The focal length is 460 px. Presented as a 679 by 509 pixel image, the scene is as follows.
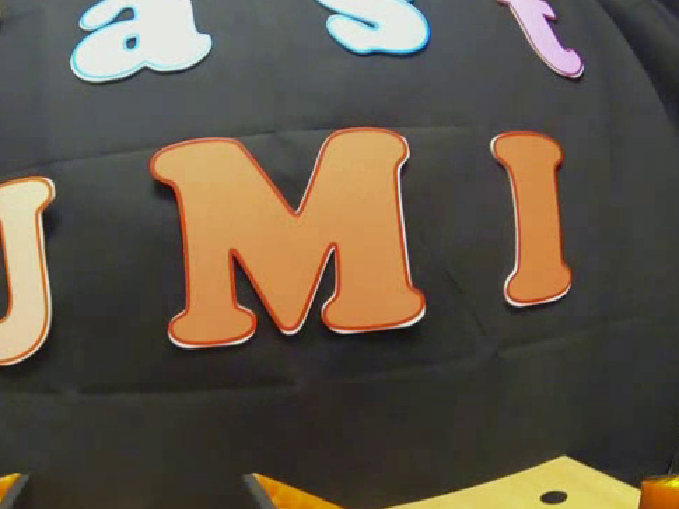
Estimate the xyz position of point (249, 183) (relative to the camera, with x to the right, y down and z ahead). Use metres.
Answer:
(-0.115, -0.107, 0.588)

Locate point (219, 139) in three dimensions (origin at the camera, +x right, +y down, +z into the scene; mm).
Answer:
(-154, -182, 584)

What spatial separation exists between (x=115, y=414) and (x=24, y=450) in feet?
0.64

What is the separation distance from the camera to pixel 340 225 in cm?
60.8

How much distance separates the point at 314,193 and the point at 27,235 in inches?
16.49

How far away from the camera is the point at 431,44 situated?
64.7 centimetres

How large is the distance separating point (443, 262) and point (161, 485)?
1.881 feet

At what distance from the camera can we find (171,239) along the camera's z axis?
1.869 ft

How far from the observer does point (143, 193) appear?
0.56 m

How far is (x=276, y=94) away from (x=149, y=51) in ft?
0.68

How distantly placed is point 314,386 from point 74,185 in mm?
478

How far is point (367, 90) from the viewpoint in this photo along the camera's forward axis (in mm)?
624

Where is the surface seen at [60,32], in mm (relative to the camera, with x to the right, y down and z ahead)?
(-400, -439, 555)

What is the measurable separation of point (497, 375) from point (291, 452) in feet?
1.15

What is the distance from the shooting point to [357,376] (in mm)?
632

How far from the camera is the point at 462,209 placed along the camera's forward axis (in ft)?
2.10

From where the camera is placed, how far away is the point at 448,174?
2.091 feet

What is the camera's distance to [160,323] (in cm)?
56.6
